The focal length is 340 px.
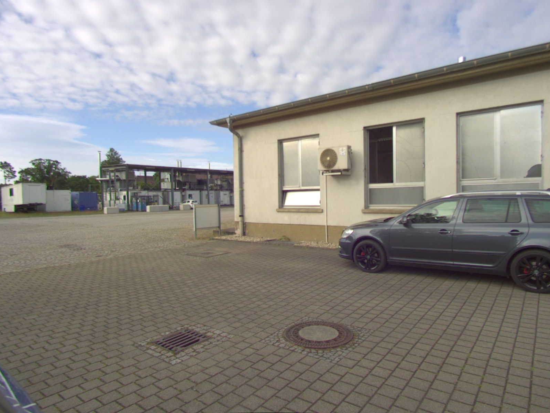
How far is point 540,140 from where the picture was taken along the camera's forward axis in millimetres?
7260

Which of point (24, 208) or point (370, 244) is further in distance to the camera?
point (24, 208)

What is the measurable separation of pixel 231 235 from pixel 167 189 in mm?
55961

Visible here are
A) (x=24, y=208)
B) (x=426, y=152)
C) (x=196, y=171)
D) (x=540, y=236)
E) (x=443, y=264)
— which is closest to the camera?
(x=540, y=236)

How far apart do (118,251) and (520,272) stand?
9743mm

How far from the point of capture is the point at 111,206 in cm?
5399

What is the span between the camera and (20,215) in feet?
134

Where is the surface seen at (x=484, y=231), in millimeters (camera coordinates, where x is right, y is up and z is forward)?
(3284, -377, 5391)

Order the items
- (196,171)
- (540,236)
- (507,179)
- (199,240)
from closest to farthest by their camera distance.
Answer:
(540,236) → (507,179) → (199,240) → (196,171)

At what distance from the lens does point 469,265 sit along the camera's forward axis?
5613 mm

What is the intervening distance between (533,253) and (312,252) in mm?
5006

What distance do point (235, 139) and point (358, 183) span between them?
5.12 meters

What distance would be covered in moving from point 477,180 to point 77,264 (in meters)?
9.61

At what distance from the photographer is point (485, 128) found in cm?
787

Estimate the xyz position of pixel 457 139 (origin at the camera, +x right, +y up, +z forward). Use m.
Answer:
(4.27, 1.52, 8.08)

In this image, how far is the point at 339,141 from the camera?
998 cm

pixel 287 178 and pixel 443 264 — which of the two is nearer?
pixel 443 264

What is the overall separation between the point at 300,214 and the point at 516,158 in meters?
5.77

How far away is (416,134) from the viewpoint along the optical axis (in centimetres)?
877

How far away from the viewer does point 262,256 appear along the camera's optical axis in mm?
8763

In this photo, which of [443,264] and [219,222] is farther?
[219,222]

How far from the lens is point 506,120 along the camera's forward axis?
7.60 metres

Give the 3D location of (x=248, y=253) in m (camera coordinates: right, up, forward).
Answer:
(-0.73, -1.23, 9.35)
